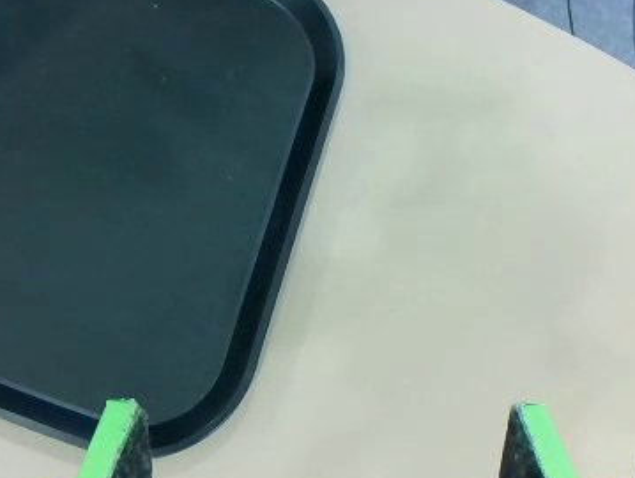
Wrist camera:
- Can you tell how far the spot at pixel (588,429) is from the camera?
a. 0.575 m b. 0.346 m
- b
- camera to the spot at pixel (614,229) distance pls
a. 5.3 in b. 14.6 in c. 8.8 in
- b
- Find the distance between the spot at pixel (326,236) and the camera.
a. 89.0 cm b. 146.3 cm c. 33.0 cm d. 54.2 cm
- c
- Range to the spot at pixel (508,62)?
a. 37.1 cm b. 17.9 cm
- a
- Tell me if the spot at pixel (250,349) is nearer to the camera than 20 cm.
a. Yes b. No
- b
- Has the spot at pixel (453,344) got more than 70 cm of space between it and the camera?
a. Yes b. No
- b
